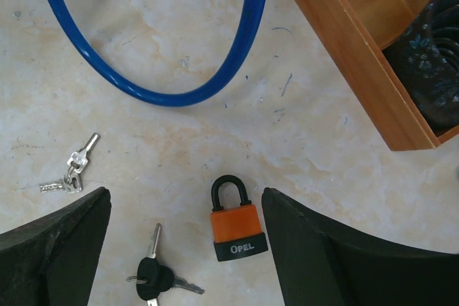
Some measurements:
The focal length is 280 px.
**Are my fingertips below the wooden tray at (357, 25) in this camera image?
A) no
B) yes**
B)

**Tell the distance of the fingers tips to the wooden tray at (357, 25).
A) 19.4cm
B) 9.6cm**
A)

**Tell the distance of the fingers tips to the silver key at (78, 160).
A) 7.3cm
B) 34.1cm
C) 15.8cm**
C)

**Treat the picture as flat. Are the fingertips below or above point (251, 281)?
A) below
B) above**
B)

